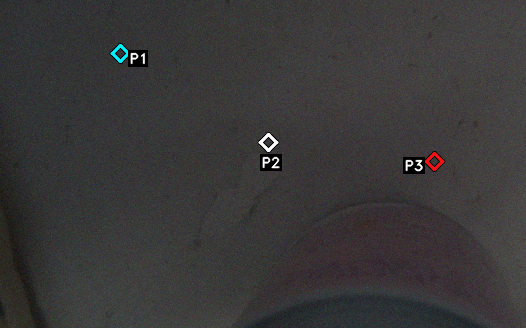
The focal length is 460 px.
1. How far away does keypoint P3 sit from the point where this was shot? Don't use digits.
one hundred twenty-three millimetres
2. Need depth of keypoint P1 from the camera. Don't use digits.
one hundred forty-eight millimetres
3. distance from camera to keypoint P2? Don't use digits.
one hundred thirty-eight millimetres
